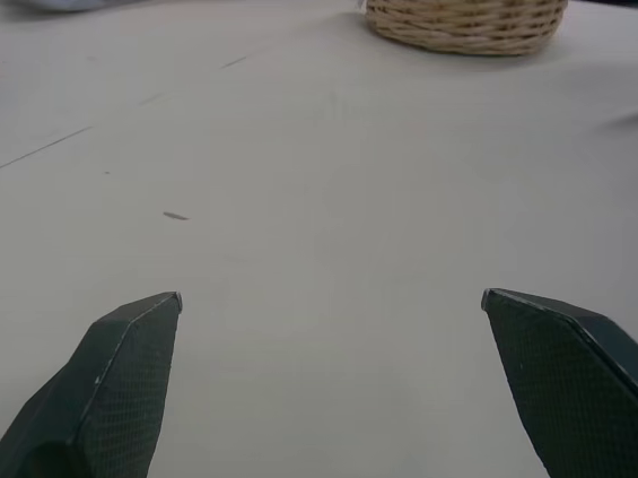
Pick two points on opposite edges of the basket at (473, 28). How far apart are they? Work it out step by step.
Actual size ≈ 17.1 cm
Endpoints: (369, 28), (557, 28)
Size in pixels = 557 − 369 = 188 px
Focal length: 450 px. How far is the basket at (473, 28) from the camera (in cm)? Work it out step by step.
Depth = focal length × actual size ÷ size in pixels = 450 × 17.1 ÷ 188 = 40.9 cm
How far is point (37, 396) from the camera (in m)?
0.062
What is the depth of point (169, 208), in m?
0.229
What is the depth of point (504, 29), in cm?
38.4
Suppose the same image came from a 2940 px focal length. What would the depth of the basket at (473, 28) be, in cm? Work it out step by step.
Depth = focal length × actual size ÷ size in pixels = 2940 × 17.1 ÷ 188 = 267.4 cm
